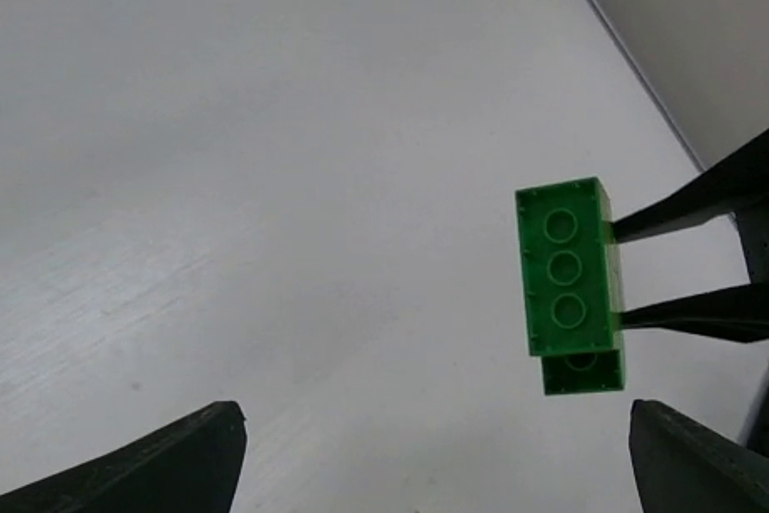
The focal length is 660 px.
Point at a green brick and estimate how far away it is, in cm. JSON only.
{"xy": [570, 263], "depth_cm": 24.0}
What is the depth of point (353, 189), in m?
0.439
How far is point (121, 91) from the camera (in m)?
0.359
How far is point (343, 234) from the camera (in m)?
0.422
